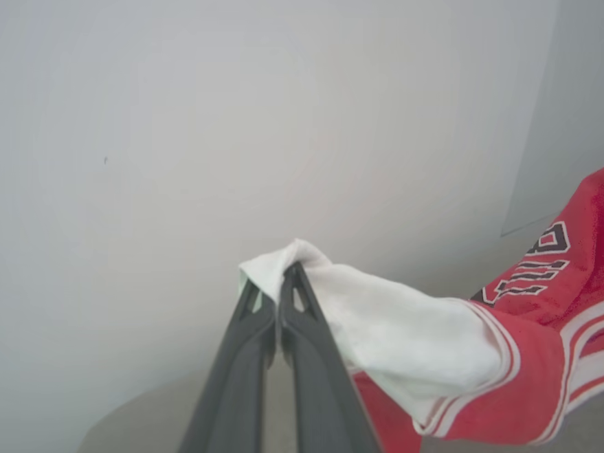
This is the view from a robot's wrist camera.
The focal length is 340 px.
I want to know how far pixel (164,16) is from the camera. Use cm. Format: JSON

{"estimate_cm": 34.0}

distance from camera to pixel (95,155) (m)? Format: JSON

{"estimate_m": 0.395}

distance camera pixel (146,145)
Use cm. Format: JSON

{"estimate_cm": 41.0}

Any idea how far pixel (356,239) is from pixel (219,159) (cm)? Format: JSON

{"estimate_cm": 31.9}

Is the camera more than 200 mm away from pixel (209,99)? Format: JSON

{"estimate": true}

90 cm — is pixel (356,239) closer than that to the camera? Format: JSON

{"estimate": true}

